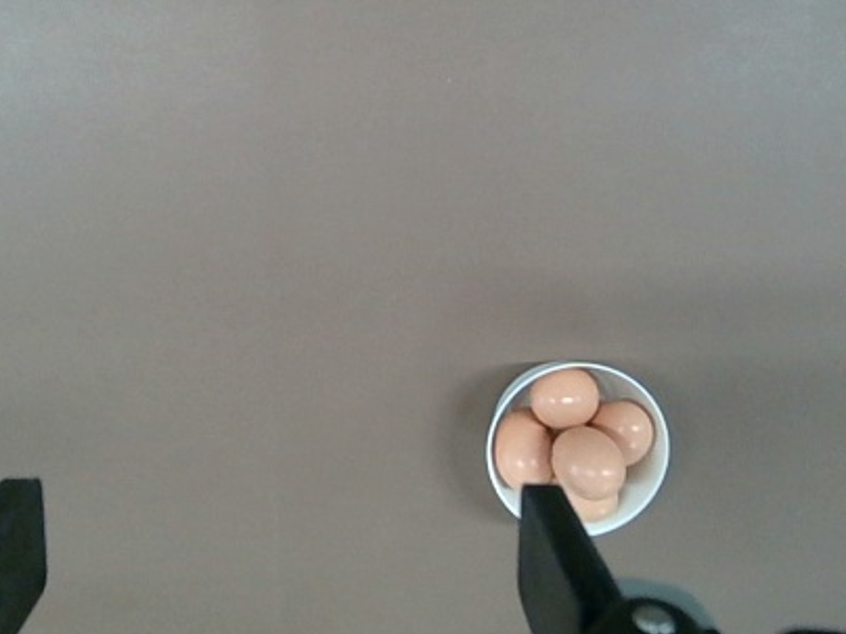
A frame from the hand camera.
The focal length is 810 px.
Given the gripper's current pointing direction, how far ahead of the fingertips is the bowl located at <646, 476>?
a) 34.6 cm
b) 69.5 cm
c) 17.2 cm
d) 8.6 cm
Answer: a
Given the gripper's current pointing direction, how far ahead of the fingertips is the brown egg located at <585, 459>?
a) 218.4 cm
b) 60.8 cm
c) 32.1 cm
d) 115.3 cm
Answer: c
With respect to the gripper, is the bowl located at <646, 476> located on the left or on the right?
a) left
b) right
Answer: b
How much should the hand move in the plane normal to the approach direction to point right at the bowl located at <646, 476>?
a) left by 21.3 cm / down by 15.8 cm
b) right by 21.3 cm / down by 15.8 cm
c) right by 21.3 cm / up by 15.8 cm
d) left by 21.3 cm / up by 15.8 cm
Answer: b
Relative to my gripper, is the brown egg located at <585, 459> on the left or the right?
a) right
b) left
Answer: a
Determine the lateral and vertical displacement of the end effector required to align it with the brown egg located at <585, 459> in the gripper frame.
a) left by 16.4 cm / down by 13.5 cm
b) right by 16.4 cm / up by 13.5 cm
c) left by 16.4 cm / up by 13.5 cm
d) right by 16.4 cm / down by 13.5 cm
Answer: d
